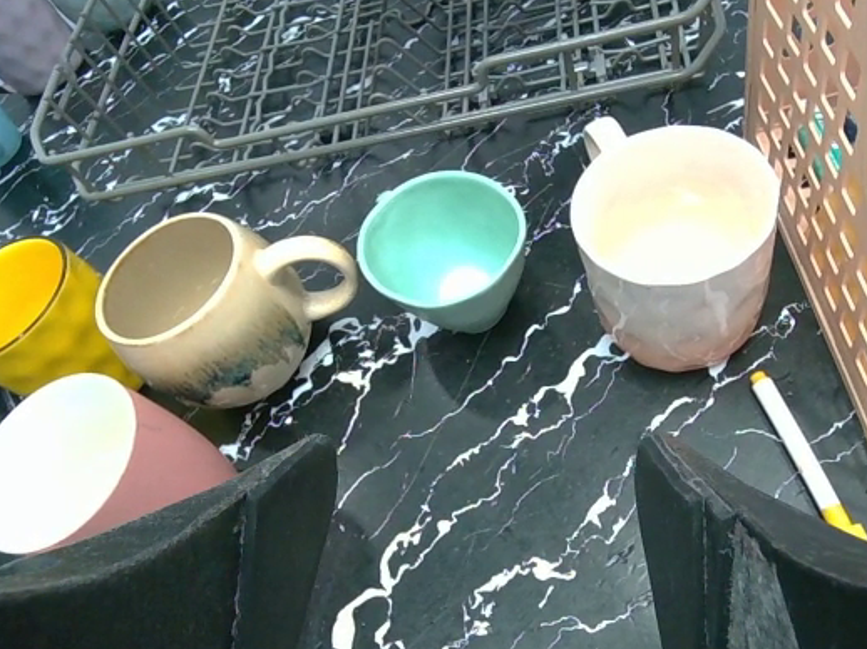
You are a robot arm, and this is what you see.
Q1. In which direction, leftward or rightward from the camera, would a sideways sweep of the tan cup at 206,308 bring it into contact with the teal cup at 441,245?
A1. rightward

Q2. To look directly at the tan cup at 206,308, should a person sharing the camera's viewpoint turn left or right?
A2. left

